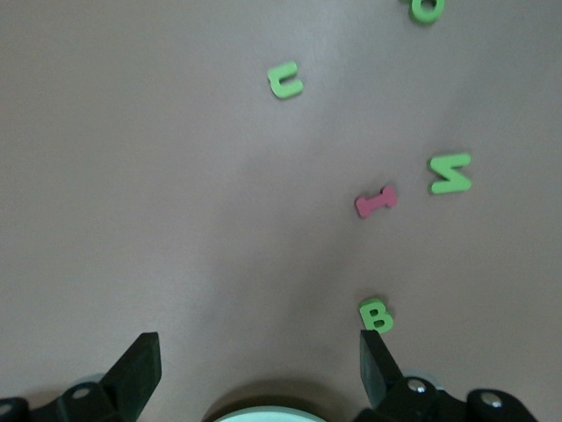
Where is the green N-shaped letter @ 443,164 relative to my fingertips, in my own frame (m)? Reply in plain English.
0.142m to the right, 0.085m up and 0.118m forward, relative to the hand.
